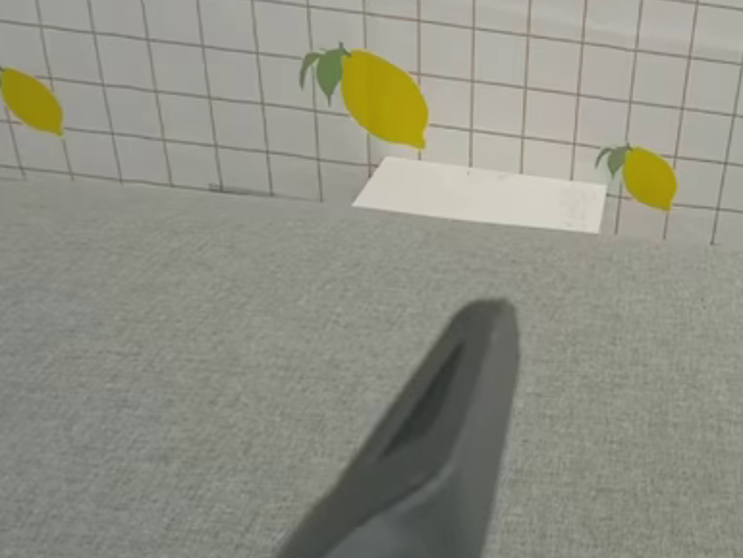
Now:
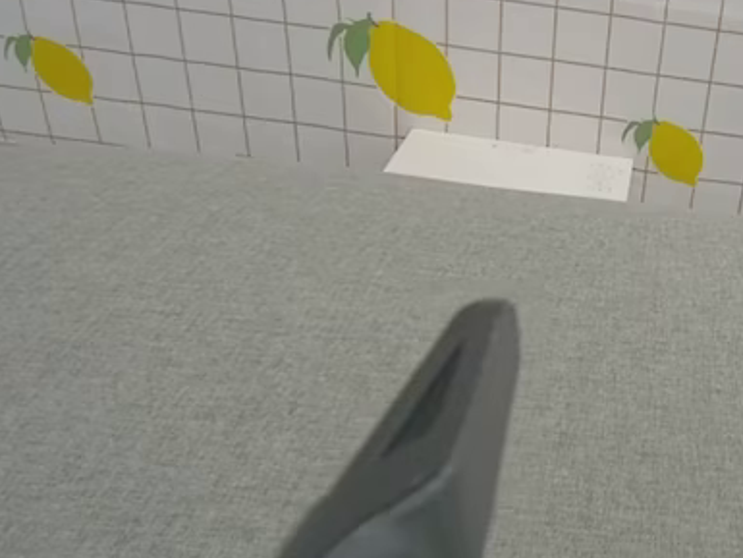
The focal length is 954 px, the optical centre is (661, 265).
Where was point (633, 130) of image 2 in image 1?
[607, 156]
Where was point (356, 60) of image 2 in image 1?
[328, 89]
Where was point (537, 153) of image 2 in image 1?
[510, 180]
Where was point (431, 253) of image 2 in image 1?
[392, 289]
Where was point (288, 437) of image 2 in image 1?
[243, 478]
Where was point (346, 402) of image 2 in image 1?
[302, 441]
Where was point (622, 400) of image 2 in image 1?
[578, 435]
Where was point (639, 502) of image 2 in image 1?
[593, 539]
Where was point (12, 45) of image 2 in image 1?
out of view
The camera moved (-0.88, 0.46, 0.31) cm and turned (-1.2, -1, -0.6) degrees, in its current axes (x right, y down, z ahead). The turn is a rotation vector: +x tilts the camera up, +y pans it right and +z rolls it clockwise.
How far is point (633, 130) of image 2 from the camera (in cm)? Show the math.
In image 1: (607, 156)
Lens distortion: small
Corrected for the turn = (607, 156) rotated by (1.2, 1, 0.6) degrees = (625, 135)
Parallax in x = 625 - 633 = -8 px, too small to triangulate
Depth ≈ 87.3 cm
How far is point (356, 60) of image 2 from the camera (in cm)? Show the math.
In image 1: (328, 89)
Lens distortion: small
Corrected for the turn = (328, 89) rotated by (1.2, 1, 0.6) degrees = (347, 66)
Parallax in x = 347 - 356 = -9 px, too small to triangulate
Depth ≈ 85.1 cm
